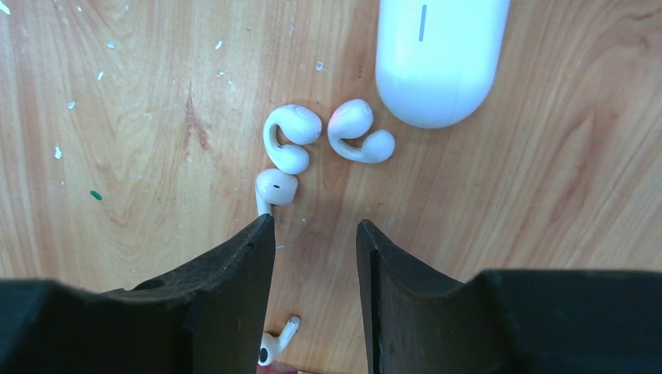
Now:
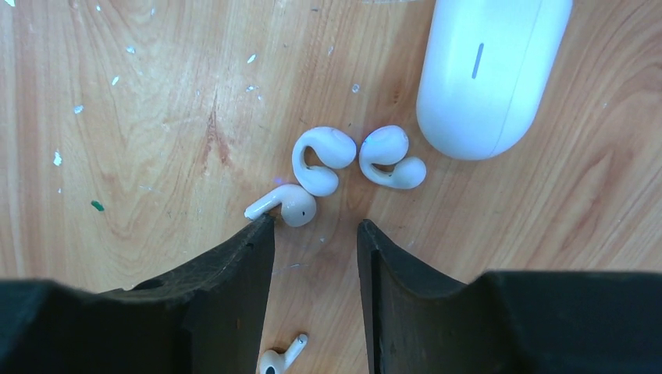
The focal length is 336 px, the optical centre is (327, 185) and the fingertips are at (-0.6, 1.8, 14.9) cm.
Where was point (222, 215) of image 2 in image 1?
[207, 199]
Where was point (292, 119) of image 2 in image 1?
[262, 101]
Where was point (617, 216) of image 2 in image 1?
[609, 183]
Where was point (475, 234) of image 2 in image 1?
[457, 208]
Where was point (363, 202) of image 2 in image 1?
[339, 180]
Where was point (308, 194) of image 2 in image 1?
[284, 173]
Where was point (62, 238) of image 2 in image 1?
[69, 228]
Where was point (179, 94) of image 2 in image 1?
[157, 84]
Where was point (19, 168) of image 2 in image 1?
[27, 163]
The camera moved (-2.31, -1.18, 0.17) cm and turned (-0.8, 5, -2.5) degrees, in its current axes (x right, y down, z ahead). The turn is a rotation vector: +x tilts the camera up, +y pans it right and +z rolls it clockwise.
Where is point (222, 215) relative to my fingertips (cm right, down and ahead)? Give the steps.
Match in image 1: (207, 199)
Lens distortion: small
Corrected for the turn = (207, 199) rotated by (0.8, -5, 2.5) degrees = (172, 189)
Disparity in x = 172 - 222 = -50 px
Pixels from centre = 172 - 327 = -155 px
Depth = (focal length * move right - pixels from centre * move ahead) / disparity = (336 * (-2.31) - (-155) * 0.17) / (-50) = (-776.16 - (-26.35)) / (-50) = -749.81 / (-50) = 15.0 cm
Right of the camera = (x - centre x) * depth / focal length = (222 - 327) * 15.0 / 336 = -4.7 cm
Down from the camera = (y - centre y) * depth / focal length = (215 - 185) * 15.0 / 336 = 1.3 cm
From the fingertips = (right, down, depth) - fingertips = (-4.7, 1.3, 15.0) - (-0.6, 1.8, 14.9) = (-4.1, -0.5, 0.1) cm
Between the fingers? maybe
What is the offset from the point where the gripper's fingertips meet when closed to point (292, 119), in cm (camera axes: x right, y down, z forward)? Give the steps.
Match in image 1: (262, 101)
Lens distortion: small
Corrected for the turn = (262, 101) rotated by (0.8, -5, 2.5) degrees = (235, 91)
Disparity in x = 235 - 292 = -57 px
Pixels from centre = 235 - 327 = -92 px
Depth = (focal length * move right - pixels from centre * move ahead) / disparity = (336 * (-2.31) - (-92) * 0.17) / (-57) = (-776.16 - (-15.64)) / (-57) = -760.52 / (-57) = 13.3 cm
Right of the camera = (x - centre x) * depth / focal length = (292 - 327) * 13.3 / 336 = -1.4 cm
Down from the camera = (y - centre y) * depth / focal length = (119 - 185) * 13.3 / 336 = -2.6 cm
From the fingertips = (right, down, depth) - fingertips = (-1.4, -2.6, 13.3) - (-0.6, 1.8, 14.9) = (-0.8, -4.4, -1.6) cm
Between the fingers? no
